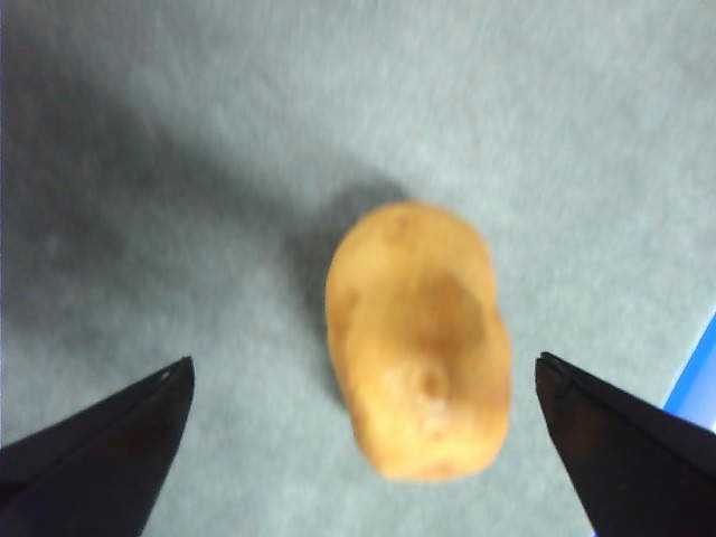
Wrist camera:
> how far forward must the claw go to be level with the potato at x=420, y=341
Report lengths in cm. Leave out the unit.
1.6
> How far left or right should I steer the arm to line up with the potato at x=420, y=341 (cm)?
1.6 to the right
